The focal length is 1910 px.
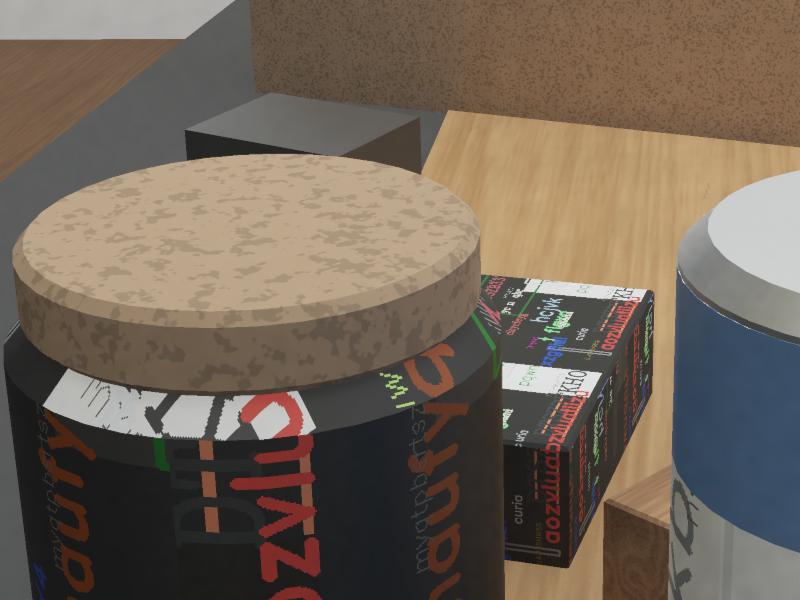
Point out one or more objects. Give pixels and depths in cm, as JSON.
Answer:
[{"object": "jar", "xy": [258, 387], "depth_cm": 30.4}]

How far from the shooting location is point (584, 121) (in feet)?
2.304

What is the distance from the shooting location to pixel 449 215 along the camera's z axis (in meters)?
0.337

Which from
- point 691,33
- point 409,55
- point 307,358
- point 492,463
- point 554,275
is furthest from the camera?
point 409,55

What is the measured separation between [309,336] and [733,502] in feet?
0.259

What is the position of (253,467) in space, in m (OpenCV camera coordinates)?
(-0.023, 0.027, 0.305)

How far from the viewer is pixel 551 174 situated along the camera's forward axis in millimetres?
653

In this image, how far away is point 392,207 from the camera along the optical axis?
34.2 cm

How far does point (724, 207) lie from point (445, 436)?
0.073m

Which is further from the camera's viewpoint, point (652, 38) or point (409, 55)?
point (409, 55)

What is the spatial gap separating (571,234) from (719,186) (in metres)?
0.066

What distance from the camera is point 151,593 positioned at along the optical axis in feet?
1.042

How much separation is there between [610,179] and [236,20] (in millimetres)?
277

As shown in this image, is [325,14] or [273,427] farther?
[325,14]

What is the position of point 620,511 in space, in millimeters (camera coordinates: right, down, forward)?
(44, 42, 378)

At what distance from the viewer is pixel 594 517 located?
0.433 meters

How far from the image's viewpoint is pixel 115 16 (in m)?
3.610

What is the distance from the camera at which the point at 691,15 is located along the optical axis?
670 mm
